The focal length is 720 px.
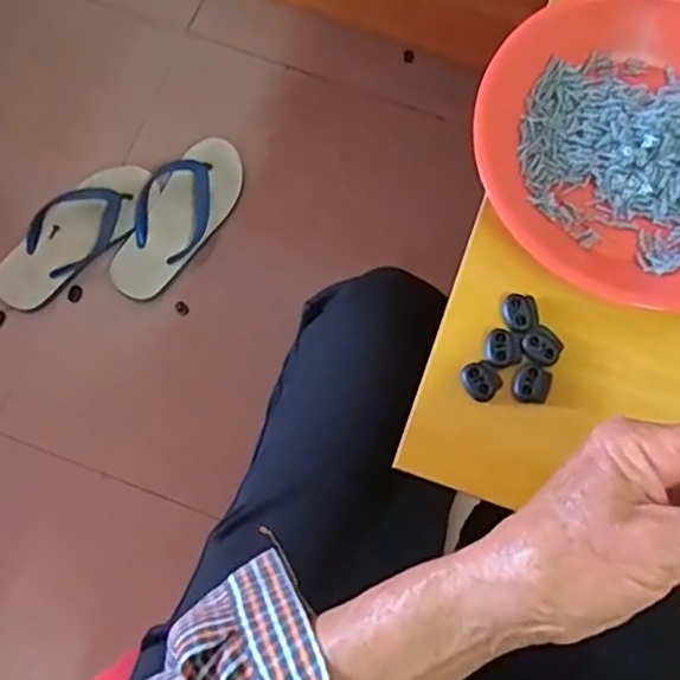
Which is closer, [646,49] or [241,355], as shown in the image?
[646,49]

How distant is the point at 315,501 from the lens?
44.2cm

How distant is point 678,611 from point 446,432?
0.23 m

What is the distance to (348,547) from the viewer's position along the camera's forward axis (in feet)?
1.42

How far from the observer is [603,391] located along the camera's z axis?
0.39 m

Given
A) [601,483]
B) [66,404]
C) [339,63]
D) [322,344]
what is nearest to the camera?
[601,483]

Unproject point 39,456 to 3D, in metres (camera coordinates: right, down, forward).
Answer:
(-0.366, 0.142, 0.879)

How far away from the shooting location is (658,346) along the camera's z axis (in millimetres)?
397

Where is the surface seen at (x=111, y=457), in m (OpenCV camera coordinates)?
(-0.277, 0.143, 0.876)

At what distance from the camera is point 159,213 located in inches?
36.00

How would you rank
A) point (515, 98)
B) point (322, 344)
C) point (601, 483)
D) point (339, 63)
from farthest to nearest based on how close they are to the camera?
point (339, 63) > point (322, 344) > point (515, 98) > point (601, 483)

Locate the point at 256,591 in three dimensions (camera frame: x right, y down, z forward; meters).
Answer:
(-0.040, 0.122, 0.348)

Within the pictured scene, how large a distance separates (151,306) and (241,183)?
19.6 centimetres

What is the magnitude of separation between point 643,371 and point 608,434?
0.405 ft

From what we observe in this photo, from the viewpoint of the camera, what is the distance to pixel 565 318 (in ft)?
1.31

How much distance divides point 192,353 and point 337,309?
1.483ft

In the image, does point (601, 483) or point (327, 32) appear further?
point (327, 32)

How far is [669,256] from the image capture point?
1.339 ft

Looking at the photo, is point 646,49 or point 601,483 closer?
point 601,483

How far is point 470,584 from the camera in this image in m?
0.28

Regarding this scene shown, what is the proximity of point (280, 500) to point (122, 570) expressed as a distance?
1.693 ft

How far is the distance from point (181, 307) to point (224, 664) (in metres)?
0.64

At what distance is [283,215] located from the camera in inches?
36.15
